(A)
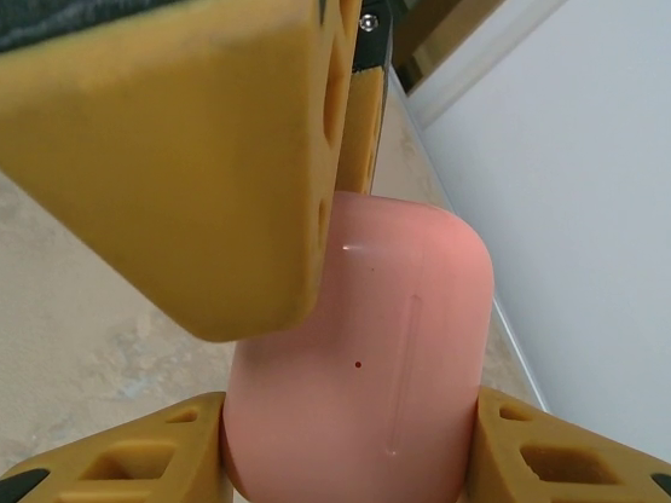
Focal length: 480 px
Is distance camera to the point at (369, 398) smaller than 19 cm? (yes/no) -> Yes.
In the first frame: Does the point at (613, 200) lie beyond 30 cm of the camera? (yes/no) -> Yes.
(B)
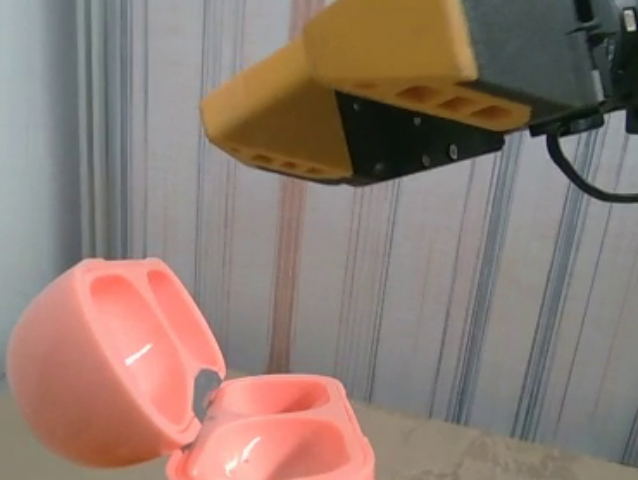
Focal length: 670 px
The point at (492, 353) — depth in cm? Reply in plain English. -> Measured from the camera, the point at (492, 353) is 75.3 cm away.
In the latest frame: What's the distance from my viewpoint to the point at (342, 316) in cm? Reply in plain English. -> The distance from the camera to the point at (342, 316) is 79.6 cm.
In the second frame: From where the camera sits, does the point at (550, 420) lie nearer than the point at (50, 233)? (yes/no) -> Yes.
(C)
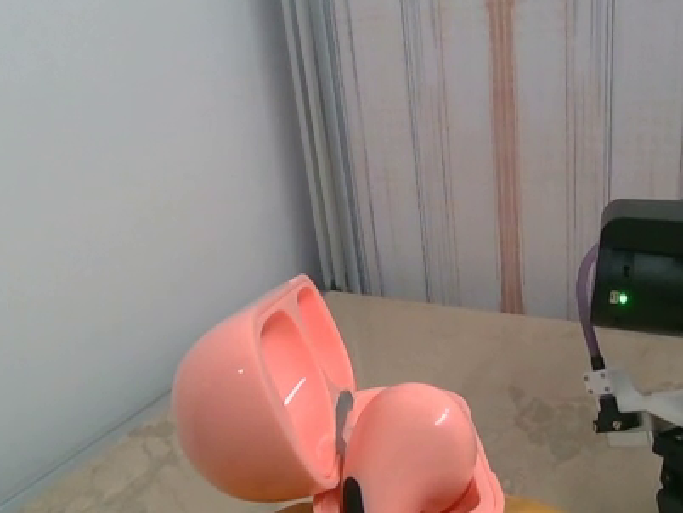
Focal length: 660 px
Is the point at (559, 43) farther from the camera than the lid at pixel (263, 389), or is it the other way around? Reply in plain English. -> Measured from the camera, the farther of the point at (559, 43) and the lid at pixel (263, 389) is the point at (559, 43).
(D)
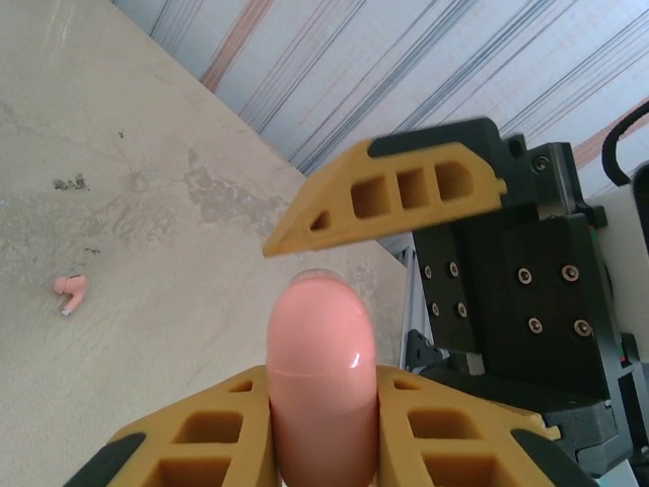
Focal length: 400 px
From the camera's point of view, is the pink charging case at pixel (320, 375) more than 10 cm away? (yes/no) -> No.
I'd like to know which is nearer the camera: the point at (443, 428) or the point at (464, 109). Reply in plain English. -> Looking at the point at (443, 428) and the point at (464, 109), the camera sits closer to the point at (443, 428).
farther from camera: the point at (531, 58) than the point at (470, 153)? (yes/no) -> Yes.
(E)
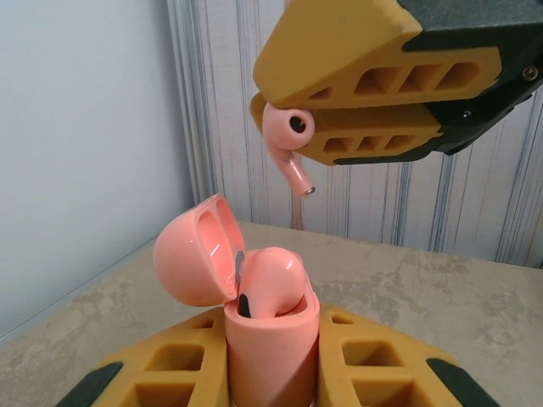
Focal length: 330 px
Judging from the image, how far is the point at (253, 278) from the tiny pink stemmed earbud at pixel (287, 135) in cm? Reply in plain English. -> The 3D distance between the point at (253, 278) and the tiny pink stemmed earbud at pixel (287, 135) comes to 4.0 cm.
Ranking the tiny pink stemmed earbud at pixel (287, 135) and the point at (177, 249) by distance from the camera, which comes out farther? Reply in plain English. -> Depth comparison of the tiny pink stemmed earbud at pixel (287, 135) and the point at (177, 249): the farther is the tiny pink stemmed earbud at pixel (287, 135).
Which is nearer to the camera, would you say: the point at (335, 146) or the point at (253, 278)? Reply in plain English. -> Comparing the point at (335, 146) with the point at (253, 278), the nearer to the camera is the point at (253, 278).
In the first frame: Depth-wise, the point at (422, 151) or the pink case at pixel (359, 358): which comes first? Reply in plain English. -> The point at (422, 151) and the pink case at pixel (359, 358) differ in depth, and the closer of them is the pink case at pixel (359, 358).
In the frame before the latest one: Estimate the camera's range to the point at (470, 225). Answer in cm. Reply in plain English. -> The point at (470, 225) is at a depth of 14.8 cm.
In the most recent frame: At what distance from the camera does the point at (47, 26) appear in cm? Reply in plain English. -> The point at (47, 26) has a depth from the camera of 52.3 cm.
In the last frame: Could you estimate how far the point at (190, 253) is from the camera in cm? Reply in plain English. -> The distance from the camera to the point at (190, 253) is 6.8 cm.
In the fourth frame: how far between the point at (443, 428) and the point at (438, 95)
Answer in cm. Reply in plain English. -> The estimated distance from the point at (438, 95) to the point at (443, 428) is 63.0 cm.
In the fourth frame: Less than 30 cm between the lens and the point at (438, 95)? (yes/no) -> No.
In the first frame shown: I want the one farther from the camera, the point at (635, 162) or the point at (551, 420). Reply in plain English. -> For the point at (635, 162) versus the point at (551, 420), the deeper object is the point at (635, 162).
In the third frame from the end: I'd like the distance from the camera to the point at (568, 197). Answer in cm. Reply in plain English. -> The camera is separated from the point at (568, 197) by 74.2 cm.
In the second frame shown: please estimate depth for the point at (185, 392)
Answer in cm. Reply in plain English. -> The point at (185, 392) lies at roughly 7.3 cm from the camera.
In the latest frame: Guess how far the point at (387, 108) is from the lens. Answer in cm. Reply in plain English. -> From the lens, the point at (387, 108) is about 11.3 cm away.
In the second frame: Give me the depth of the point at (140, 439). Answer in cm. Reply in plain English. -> The picture puts the point at (140, 439) at a depth of 6.4 cm.
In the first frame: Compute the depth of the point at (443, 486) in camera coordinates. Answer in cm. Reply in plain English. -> Measured from the camera, the point at (443, 486) is 8.1 cm away.
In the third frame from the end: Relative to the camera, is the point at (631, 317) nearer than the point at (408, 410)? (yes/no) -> No.
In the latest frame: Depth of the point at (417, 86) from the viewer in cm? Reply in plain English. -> The distance between the lens and the point at (417, 86) is 9.1 cm.
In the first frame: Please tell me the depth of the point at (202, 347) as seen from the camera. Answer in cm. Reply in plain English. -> The point at (202, 347) lies at roughly 34.5 cm from the camera.
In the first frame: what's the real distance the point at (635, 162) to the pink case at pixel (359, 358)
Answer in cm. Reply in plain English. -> The distance from the point at (635, 162) to the pink case at pixel (359, 358) is 55.5 cm.
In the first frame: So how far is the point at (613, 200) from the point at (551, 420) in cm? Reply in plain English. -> The distance of the point at (613, 200) from the point at (551, 420) is about 54.3 cm.
